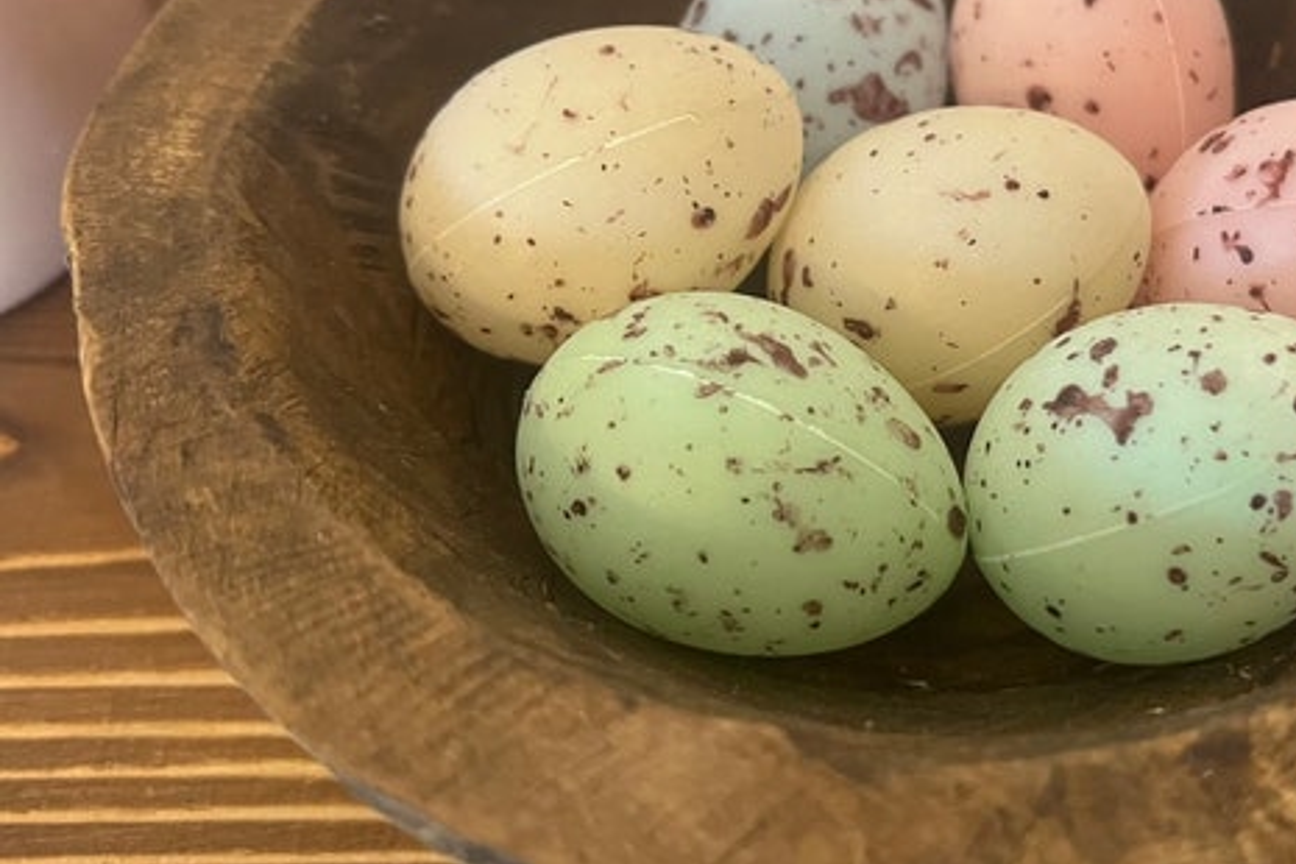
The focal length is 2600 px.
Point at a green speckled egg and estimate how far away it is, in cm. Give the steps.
Location: (739, 477)
Endpoints: (528, 399), (962, 556)
Span in pixels = √((962 − 528)² + (556 − 399)²) = 462 px
Physical span ≈ 5.4 cm
Depth = focal length × physical span / span in pixels = 2600 × 5.4 / 462 = 30.4 cm
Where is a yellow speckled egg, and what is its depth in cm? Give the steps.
Location: (595, 182)
Endpoints: (408, 263), (792, 96)
Span in pixels = √((792 − 408)² + (263 − 96)²) = 419 px
Physical span ≈ 5.3 cm
Depth = focal length × physical span / span in pixels = 2600 × 5.3 / 419 = 32.9 cm
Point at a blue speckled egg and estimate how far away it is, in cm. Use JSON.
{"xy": [834, 18], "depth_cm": 36.0}
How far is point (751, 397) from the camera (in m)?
0.304
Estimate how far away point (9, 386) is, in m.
0.376
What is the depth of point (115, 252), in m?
0.312
